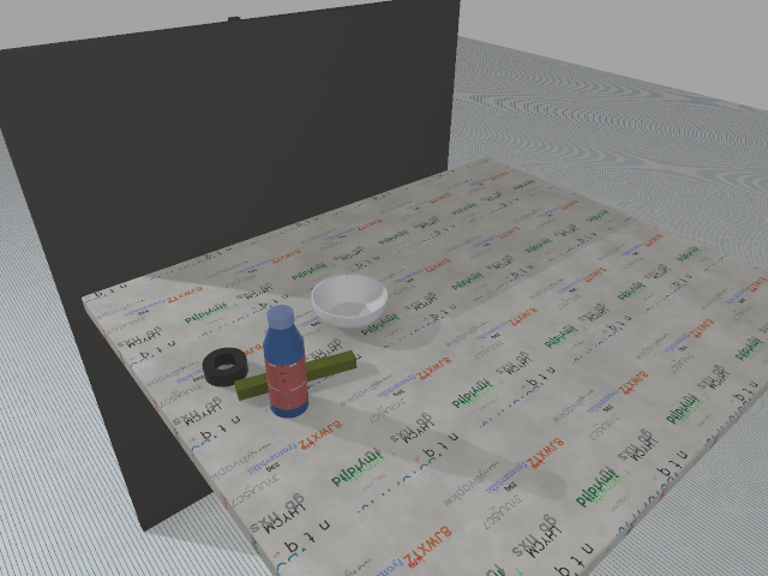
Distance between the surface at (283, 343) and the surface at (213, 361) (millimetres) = 168
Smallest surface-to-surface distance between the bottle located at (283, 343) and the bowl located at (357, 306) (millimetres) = 118
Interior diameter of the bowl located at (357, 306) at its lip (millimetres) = 108
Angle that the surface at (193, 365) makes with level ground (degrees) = 0
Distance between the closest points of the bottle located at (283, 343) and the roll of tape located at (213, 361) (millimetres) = 57
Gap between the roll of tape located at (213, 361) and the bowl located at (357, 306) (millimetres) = 120
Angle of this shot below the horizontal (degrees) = 34
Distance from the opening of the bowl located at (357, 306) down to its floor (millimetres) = 36
